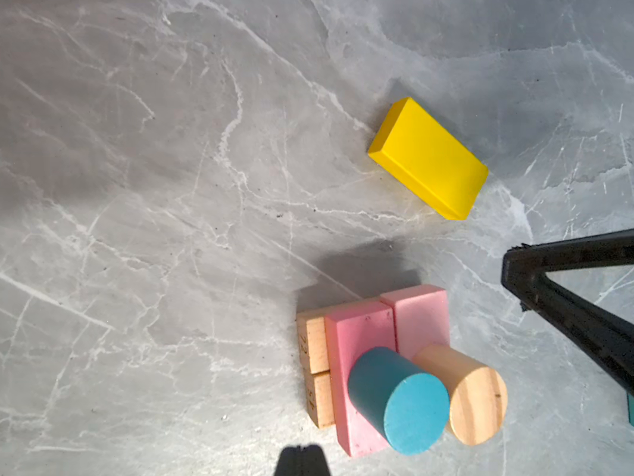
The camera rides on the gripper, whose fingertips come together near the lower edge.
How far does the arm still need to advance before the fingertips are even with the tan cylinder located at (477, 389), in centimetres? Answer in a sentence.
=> Projected onto the approach axis, the distance from the fingertips to the tan cylinder located at (477, 389) comes to 6cm.
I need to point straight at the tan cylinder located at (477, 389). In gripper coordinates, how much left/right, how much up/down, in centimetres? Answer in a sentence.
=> To line the gripper up with the tan cylinder located at (477, 389) in its own frame, it should move 7cm to the right and 4cm down.
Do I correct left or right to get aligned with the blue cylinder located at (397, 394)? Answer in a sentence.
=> The side of the gripper that the blue cylinder located at (397, 394) is on is the right.
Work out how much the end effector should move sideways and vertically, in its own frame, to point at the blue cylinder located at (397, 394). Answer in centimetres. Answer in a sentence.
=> The alignment correction needed for the blue cylinder located at (397, 394) in the end effector's frame is 4cm to the right and 3cm down.
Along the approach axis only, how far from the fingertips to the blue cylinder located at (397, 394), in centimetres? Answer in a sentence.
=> Along the tool axis, the blue cylinder located at (397, 394) sits beyond the tool tip by 5cm.
